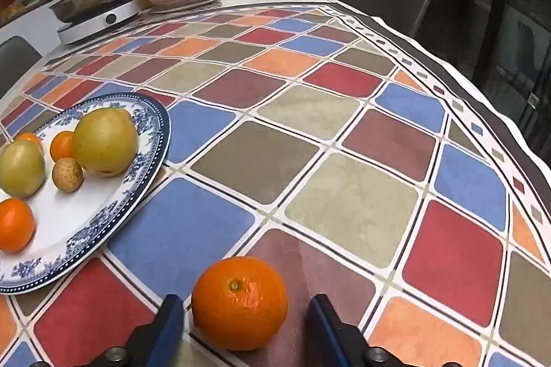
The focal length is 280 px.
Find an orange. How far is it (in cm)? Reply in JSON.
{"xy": [240, 296], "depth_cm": 10.0}
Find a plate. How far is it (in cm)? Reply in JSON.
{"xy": [76, 222], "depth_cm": 16.8}
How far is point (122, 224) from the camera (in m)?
0.166
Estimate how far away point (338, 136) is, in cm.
19.4
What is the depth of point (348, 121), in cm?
20.4
